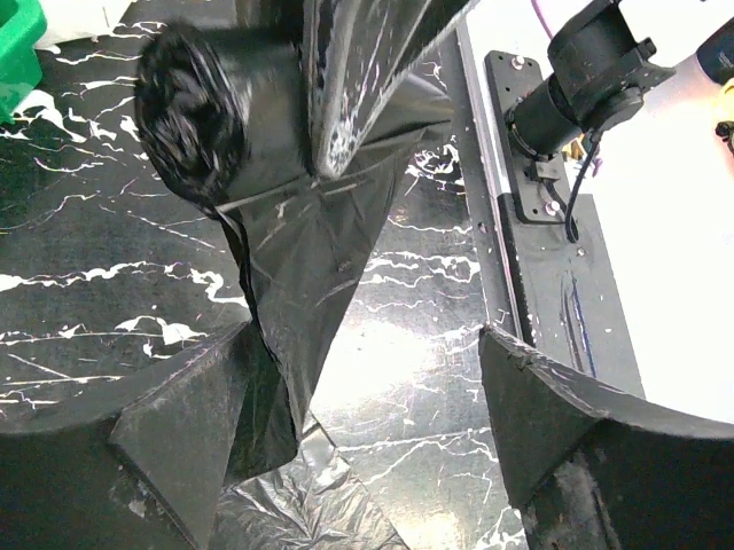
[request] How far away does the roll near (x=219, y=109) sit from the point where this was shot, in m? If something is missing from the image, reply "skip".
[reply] 0.076 m
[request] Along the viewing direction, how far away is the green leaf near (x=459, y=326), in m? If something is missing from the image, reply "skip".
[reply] skip
